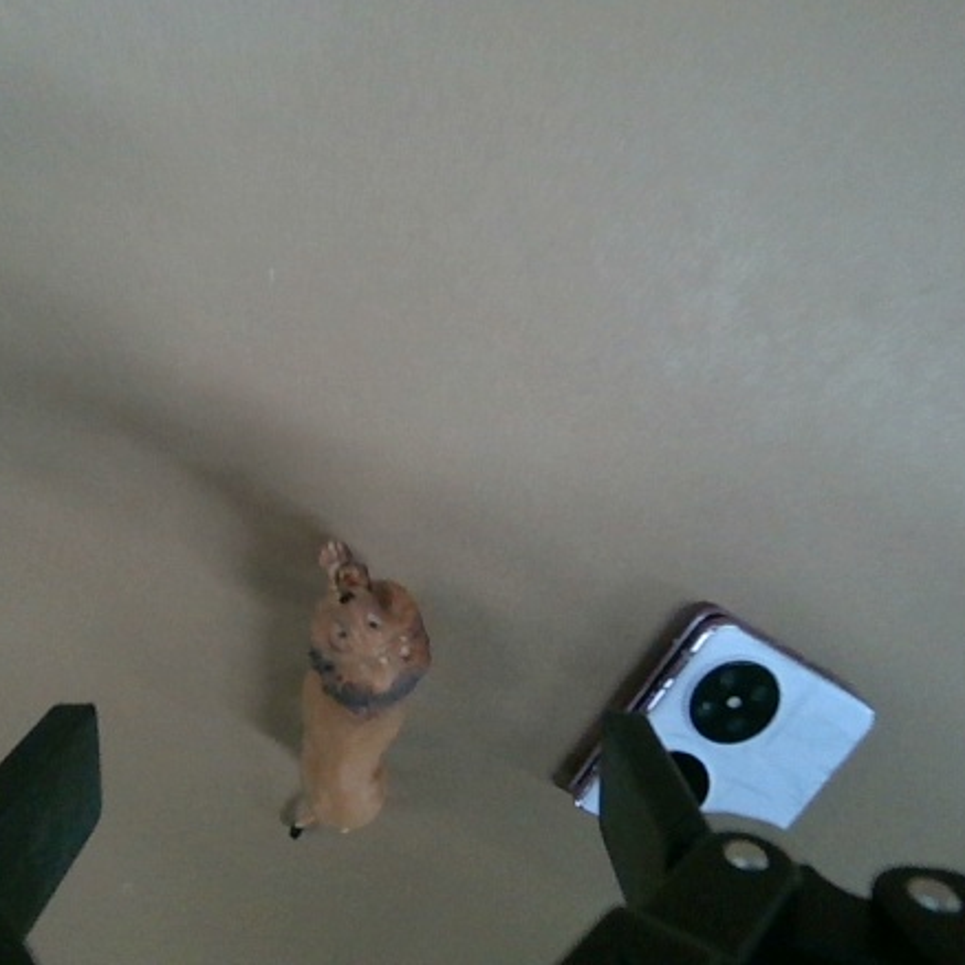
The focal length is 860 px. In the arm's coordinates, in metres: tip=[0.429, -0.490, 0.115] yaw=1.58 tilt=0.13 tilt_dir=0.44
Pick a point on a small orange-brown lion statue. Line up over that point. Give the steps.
Small orange-brown lion statue: pixel (353, 688)
Spot straight below the gripper: (352, 654)
Error right in the picture ≈ 0.000 m
Error up in the picture ≈ -0.010 m
Picture right, in the arm's axes = (cos(yaw), sin(yaw)) = (cos(1.58), sin(1.58)) = (-0.009, 1.000)
Picture up, in the arm's axes = (-sin(yaw), cos(yaw)) = (-1.000, -0.009)
Move = error right × picture right + error up × picture up = 0.000 × (-0.009, 1.000) + (-0.010) × (-1.000, -0.009) = (0.010, 0.000) m
Target = tip + move = (0.429, -0.490) + (0.010, 0.000) = (0.439, -0.490) m
Distance to move = √(0.010² + 0.000²) = 0.010 m
Lined up before moving (within 0.02 m)? 0.010 < 0.02, so yes
